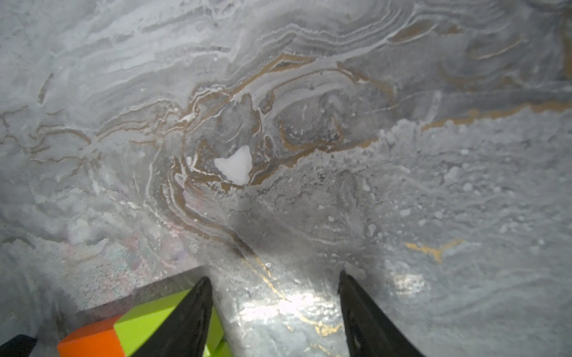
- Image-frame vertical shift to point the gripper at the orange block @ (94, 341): Down
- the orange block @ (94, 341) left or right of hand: Left
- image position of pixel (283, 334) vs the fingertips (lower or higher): Lower
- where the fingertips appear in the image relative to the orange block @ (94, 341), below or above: Above
